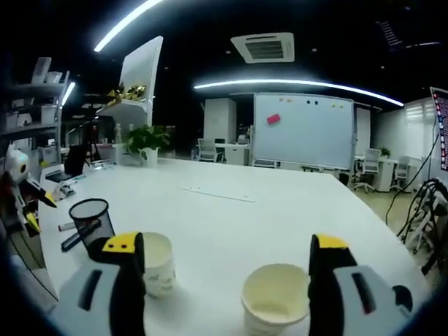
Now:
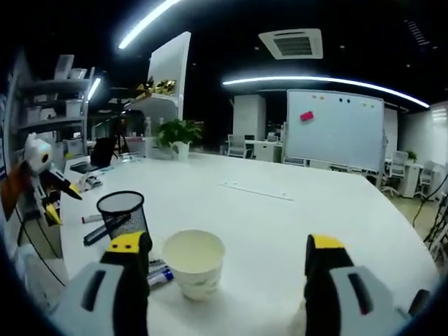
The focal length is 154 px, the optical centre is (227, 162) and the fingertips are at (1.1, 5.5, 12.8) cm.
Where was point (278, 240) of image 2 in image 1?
[238, 241]
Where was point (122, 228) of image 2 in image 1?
[95, 234]
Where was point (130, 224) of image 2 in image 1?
[101, 230]
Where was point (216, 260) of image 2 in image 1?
[164, 257]
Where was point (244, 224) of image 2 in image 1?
[204, 226]
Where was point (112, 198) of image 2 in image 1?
[82, 205]
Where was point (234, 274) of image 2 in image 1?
[193, 273]
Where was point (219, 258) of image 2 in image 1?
[167, 255]
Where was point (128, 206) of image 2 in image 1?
[95, 212]
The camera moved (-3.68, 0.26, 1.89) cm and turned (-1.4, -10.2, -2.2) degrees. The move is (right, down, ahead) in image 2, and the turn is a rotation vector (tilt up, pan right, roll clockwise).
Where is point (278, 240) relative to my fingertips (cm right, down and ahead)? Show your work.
In image 1: (238, 241)
Lens distortion: too large to triangulate
Depth by eye ~ 27.0 cm
Right of the camera ~ 10.3 cm
Down from the camera ~ 15.8 cm
Offset = (right, down, depth) - fingertips = (10.3, 15.8, 27.0) - (1.1, 5.5, 12.8) = (9.2, 10.3, 14.2) cm
If I closed now, would that point be between the fingertips? no
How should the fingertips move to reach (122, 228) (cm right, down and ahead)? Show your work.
In image 1: (95, 234)
Lens distortion: too large to triangulate
Depth by eye ~ 17.5 cm
Right of the camera ~ -15.8 cm
Down from the camera ~ 9.9 cm
Offset = (right, down, depth) - fingertips = (-15.8, 9.9, 17.5) - (1.1, 5.5, 12.8) = (-16.9, 4.4, 4.7) cm
If I closed now, would that point be between the fingertips? no
